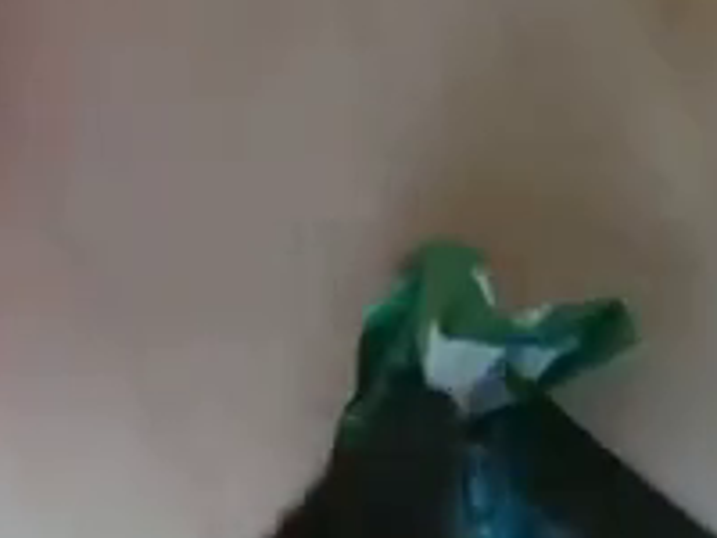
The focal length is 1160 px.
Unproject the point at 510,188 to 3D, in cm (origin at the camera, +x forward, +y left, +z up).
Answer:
(10.0, -1.3, 0.7)

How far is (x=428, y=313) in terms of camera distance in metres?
0.10

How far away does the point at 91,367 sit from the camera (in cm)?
10.5

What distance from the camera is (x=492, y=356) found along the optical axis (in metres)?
0.10

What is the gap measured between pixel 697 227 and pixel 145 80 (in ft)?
0.16

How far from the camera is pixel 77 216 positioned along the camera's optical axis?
4.04 inches

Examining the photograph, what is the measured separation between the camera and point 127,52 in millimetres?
100

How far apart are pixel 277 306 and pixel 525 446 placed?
2.5 cm

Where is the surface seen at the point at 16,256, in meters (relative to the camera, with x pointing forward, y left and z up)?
(0.103, 0.030, 0.001)

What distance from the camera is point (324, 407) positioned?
0.10 m

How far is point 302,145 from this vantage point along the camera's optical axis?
101 mm

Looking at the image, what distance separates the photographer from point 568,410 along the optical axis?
0.331 feet

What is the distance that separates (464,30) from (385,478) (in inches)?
1.52

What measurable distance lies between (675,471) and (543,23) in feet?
0.13

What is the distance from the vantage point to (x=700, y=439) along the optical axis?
10.1cm

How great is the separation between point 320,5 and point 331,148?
1.2cm

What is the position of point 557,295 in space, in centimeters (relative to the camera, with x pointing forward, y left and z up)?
(10.0, -1.7, -0.2)
